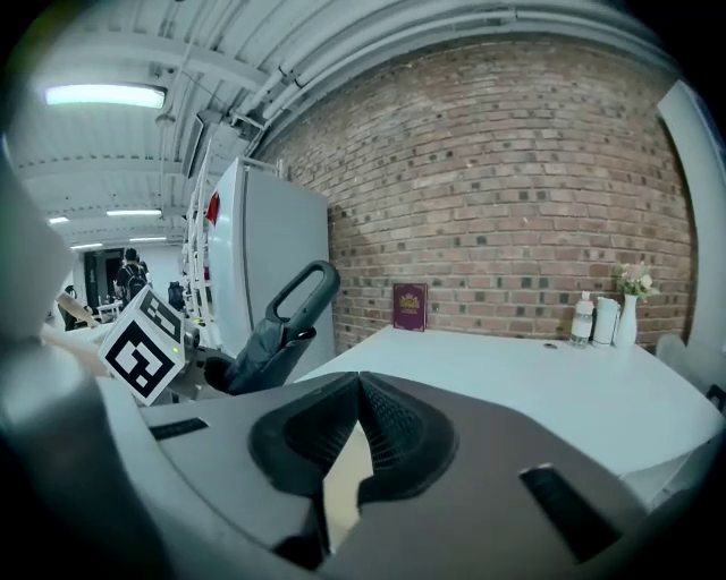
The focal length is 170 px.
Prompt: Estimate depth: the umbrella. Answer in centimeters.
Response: It's 17.6 centimetres away.

